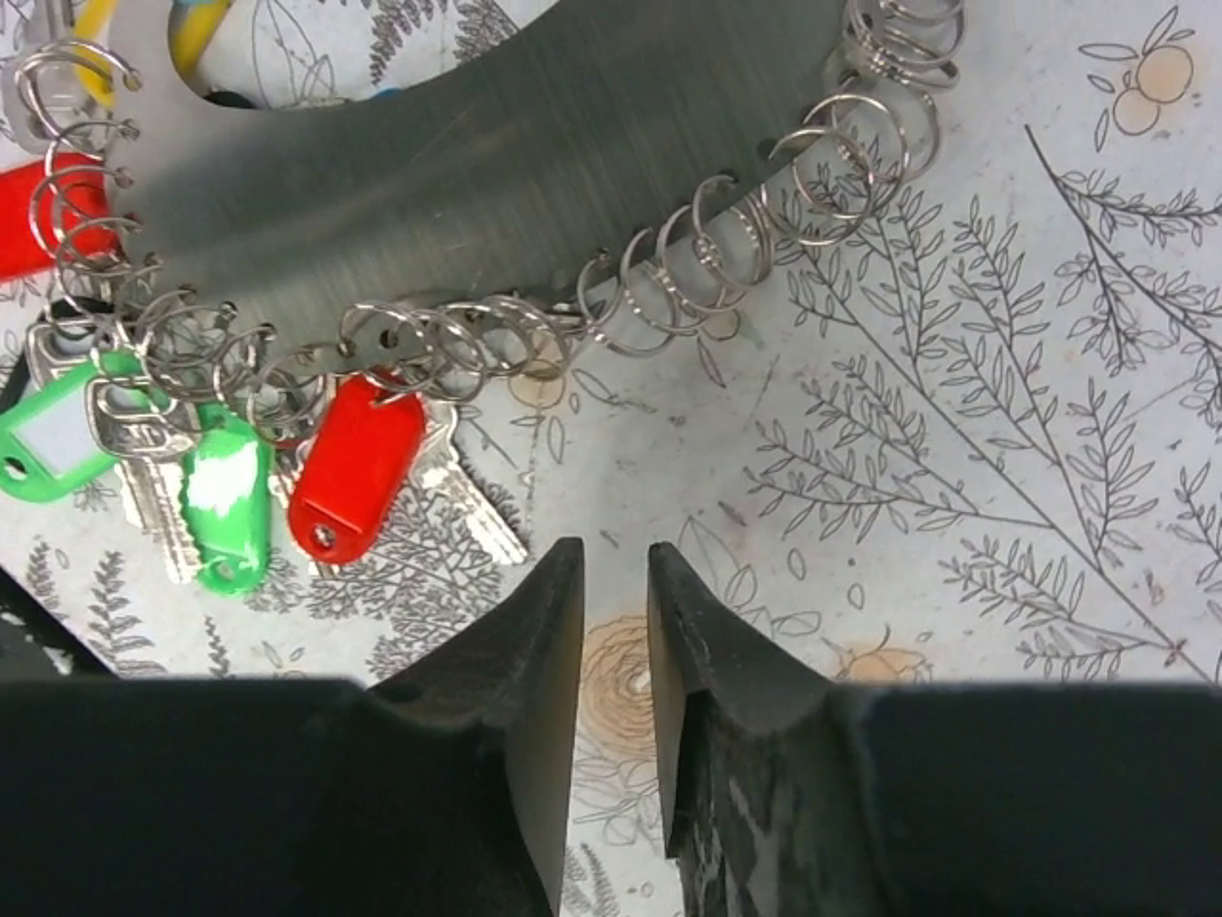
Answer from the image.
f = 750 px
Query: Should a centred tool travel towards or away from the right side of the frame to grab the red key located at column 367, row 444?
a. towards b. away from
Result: b. away from
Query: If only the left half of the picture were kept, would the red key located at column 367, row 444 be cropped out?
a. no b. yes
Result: a. no
